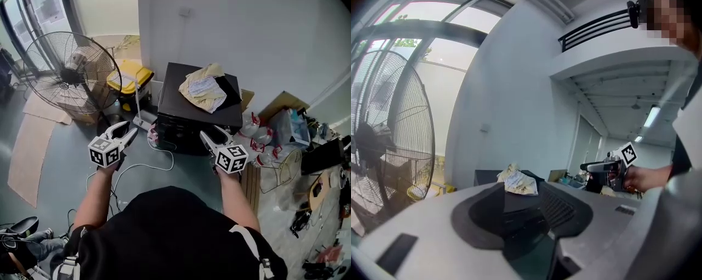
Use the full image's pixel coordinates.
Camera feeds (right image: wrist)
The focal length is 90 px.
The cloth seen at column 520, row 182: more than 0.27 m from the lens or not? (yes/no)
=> yes
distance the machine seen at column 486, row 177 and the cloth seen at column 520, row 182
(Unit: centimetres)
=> 27.1
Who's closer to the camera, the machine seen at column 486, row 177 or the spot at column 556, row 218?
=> spot at column 556, row 218
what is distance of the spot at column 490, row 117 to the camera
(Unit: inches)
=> 38.3
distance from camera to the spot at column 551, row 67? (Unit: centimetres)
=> 138.0
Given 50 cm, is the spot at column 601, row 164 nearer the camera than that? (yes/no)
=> yes
